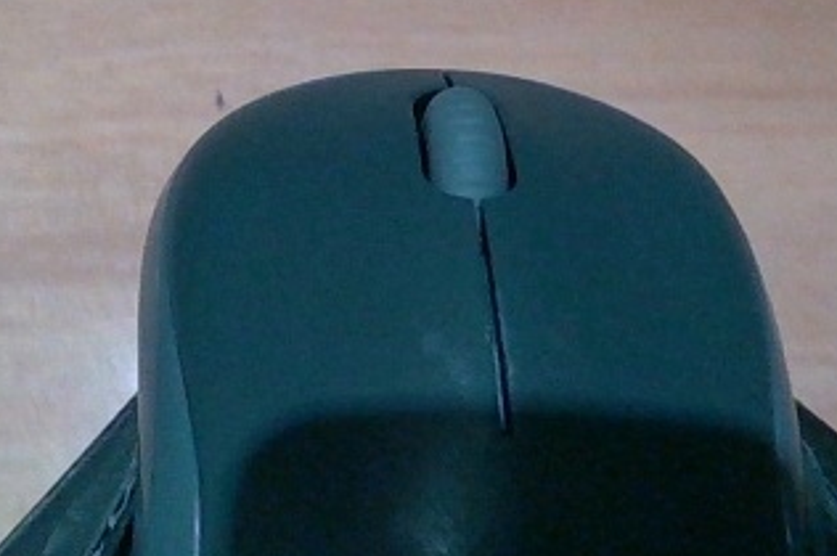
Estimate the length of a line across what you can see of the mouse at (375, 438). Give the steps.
Physical span ~ 5.2 cm
Opposite edges: (139, 440), (799, 437)
Span in pixels = sqrt((799 - 139)**2 + (440 - 437)**2) = 660 px
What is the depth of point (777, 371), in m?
0.087
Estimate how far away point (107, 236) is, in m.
0.136
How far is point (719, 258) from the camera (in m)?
0.092
